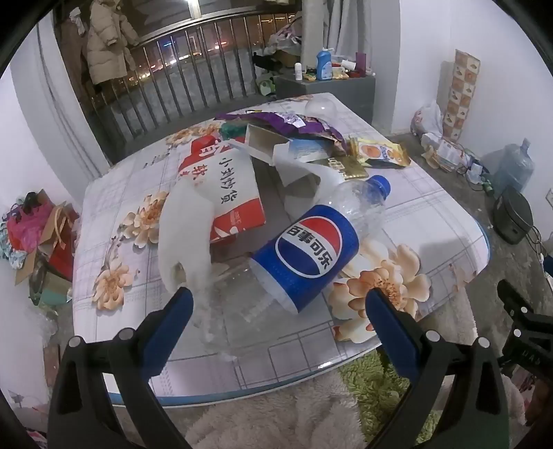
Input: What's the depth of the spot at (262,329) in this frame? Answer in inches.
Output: 7.0 inches
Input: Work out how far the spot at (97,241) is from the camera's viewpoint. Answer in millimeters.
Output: 282 millimeters
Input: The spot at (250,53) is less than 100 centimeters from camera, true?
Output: no
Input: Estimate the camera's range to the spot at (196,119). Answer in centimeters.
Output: 188.7 centimeters
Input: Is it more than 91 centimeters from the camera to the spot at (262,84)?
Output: yes
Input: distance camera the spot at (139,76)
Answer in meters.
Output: 1.539 meters
